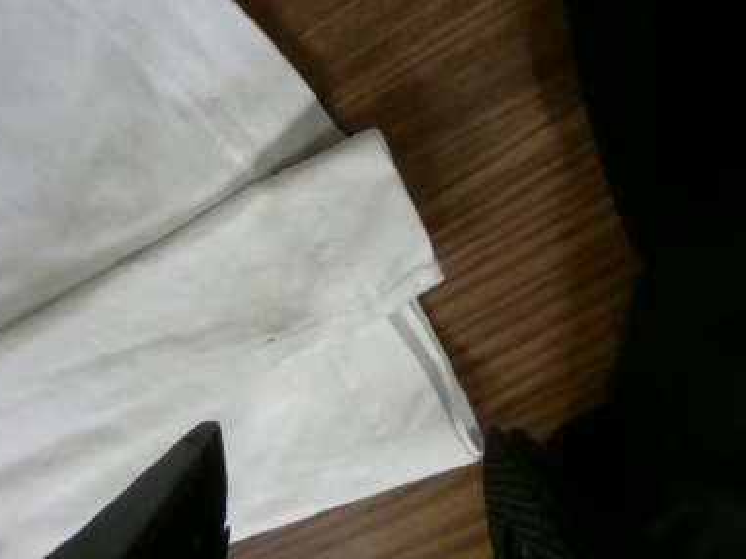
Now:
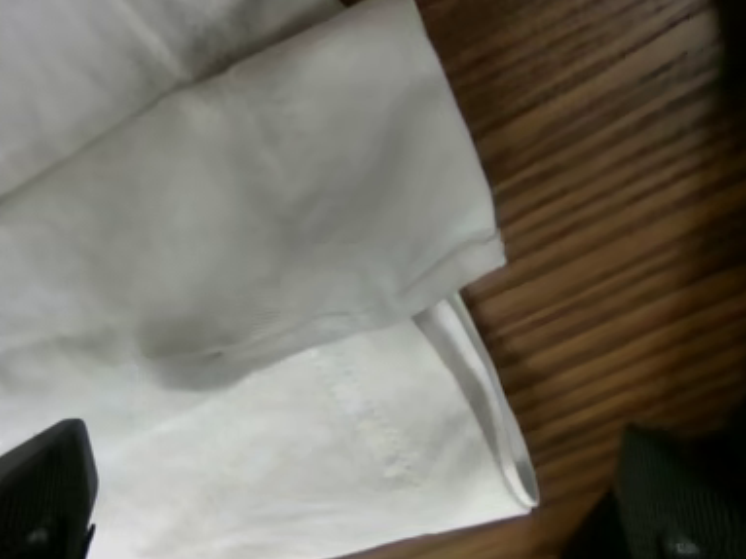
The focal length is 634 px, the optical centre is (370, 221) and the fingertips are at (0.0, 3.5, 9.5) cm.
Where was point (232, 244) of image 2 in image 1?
[280, 271]
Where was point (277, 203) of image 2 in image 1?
[307, 245]
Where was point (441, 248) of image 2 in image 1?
[403, 270]
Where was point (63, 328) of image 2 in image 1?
[171, 329]
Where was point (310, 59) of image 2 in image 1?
[326, 168]
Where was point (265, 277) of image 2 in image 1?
[300, 290]
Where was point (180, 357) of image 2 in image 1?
[245, 344]
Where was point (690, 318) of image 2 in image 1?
[575, 318]
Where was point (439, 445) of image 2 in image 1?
[411, 411]
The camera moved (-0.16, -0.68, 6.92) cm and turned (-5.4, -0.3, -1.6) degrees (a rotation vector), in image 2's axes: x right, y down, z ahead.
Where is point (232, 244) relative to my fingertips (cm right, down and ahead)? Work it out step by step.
Same point in image 1: (280, 271)
Lens distortion: small
With the camera's turn undone = (280, 271) rotated by (5.4, 0.3, 1.6) degrees = (283, 209)
Parallax in x = 283 − 232 = 51 px
Pixels from centre = 283 − 370 = -87 px
Depth = (focal length × move right − pixels from centre × move ahead) / parallax = (634 × (-0.16) − (-87) × 6.92) / 51 = (-101.44 − (-602.04)) / 51 = 500.6 / 51 = 9.8 cm
Right of the camera = (x − centre x) × depth / focal length = (232 − 370) × 9.8 / 634 = -2.1 cm
Down from the camera = (y − centre y) × depth / focal length = (244 − 221) × 9.8 / 634 = 0.4 cm
Offset = (right, down, depth) − fingertips = (-2.1, 0.4, 9.8) − (0.0, 3.5, 9.5) = (-2.1, -3.1, 0.3) cm
Between the fingers? no
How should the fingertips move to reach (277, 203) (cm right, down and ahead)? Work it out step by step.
Same point in image 1: (307, 245)
Lens distortion: small
With the camera's turn undone = (307, 245) rotated by (5.4, 0.3, 1.6) degrees = (310, 183)
Parallax in x = 310 − 277 = 33 px
Pixels from centre = 310 − 370 = -60 px
Depth = (focal length × move right − pixels from centre × move ahead) / parallax = (634 × (-0.16) − (-60) × 6.92) / 33 = (-101.44 − (-415.2)) / 33 = 313.76 / 33 = 9.5 cm
Right of the camera = (x − centre x) × depth / focal length = (277 − 370) × 9.5 / 634 = -1.4 cm
Down from the camera = (y − centre y) × depth / focal length = (203 − 221) × 9.5 / 634 = -0.3 cm
Offset = (right, down, depth) − fingertips = (-1.4, -0.3, 9.5) − (0.0, 3.5, 9.5) = (-1.4, -3.8, 0.0) cm
Between the fingers? no
